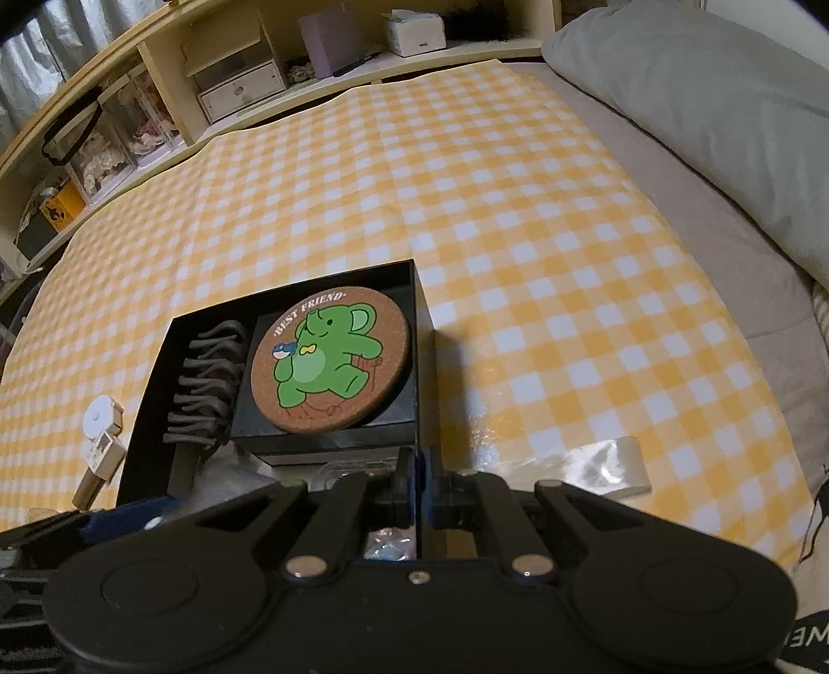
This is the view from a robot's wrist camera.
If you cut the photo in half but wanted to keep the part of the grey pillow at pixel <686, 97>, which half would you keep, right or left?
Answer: right
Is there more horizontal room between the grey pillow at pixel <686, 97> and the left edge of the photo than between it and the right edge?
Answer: yes
